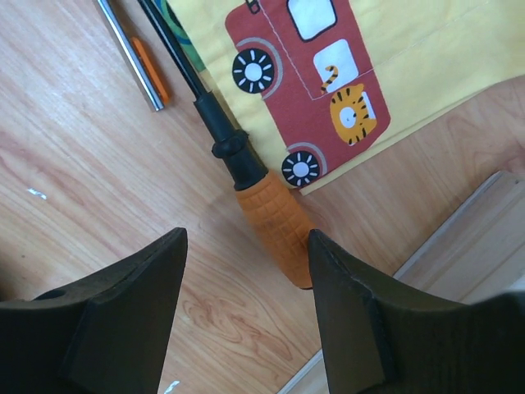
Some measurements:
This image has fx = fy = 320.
<question>For alignment with the screwdriver seen at (281, 225), what lateral step should the arm take?</question>
<answer>0.6 inches right.</answer>
